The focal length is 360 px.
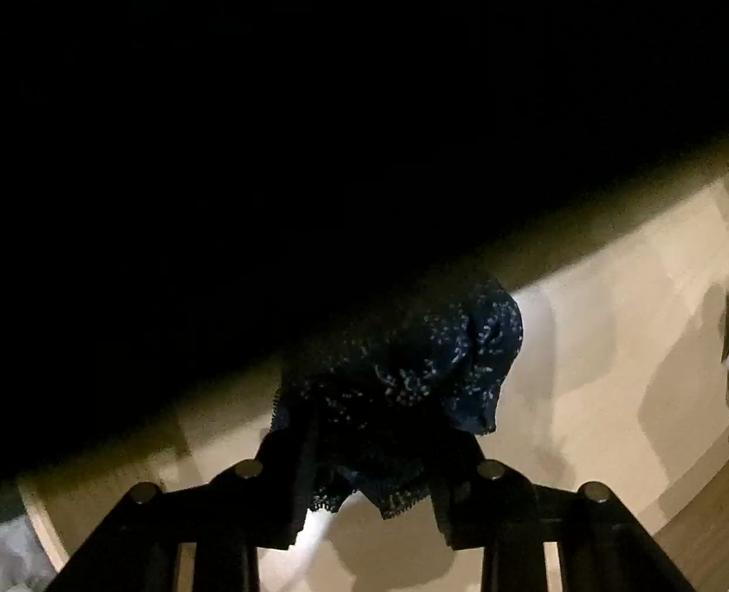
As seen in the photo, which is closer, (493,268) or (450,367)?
(450,367)

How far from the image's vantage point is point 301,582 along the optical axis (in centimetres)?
11.8

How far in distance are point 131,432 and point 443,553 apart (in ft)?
0.49

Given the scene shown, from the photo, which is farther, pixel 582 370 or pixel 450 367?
pixel 582 370

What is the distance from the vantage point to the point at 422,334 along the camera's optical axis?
10.2 cm

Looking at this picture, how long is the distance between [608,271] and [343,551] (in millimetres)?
161

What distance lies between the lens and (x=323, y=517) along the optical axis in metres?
0.12

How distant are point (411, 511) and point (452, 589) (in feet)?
0.16

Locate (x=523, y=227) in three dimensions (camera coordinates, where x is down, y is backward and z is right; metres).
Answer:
(-0.028, -0.135, 0.065)

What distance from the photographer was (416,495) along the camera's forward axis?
0.306 feet

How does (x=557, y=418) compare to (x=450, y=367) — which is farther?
(x=557, y=418)

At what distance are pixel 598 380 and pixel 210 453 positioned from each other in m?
0.16

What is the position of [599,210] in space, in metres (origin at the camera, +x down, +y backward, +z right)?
(-0.039, -0.132, 0.105)

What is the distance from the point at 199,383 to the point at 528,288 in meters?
0.14

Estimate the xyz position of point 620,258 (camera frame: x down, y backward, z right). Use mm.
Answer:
(-17, -127, 112)

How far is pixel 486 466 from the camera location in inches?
2.55

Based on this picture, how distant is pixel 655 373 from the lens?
0.12 metres

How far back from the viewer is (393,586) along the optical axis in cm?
11.6

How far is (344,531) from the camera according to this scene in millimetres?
121

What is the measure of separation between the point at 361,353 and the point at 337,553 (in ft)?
0.30

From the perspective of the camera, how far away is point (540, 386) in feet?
0.41
